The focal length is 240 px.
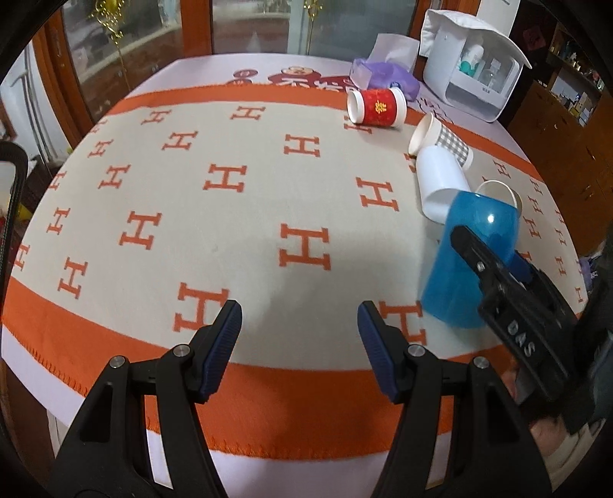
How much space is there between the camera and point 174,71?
0.453 meters

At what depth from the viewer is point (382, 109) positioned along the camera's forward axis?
0.985ft

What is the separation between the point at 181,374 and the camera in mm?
63

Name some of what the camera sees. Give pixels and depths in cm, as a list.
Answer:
- beige cloth [249,215]: 23.1 cm
- blue cup [454,285]: 15.9 cm

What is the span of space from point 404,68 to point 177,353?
2.017 feet

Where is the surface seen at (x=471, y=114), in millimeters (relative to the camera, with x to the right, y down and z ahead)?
(519, -386, 498)

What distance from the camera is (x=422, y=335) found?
0.185 meters

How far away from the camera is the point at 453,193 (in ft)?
0.696

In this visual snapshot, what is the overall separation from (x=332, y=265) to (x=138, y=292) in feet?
0.608

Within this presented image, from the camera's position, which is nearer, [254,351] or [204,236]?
[254,351]

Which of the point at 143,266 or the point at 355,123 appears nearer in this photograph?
the point at 143,266

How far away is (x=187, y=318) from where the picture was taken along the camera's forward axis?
0.174m

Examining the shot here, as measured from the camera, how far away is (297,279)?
20.3 centimetres

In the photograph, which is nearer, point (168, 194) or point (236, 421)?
point (236, 421)

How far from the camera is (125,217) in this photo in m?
0.215

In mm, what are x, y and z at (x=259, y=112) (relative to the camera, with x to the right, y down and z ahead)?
(-66, -206, 332)

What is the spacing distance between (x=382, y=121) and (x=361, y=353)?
325mm

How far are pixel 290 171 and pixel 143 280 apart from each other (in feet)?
0.652
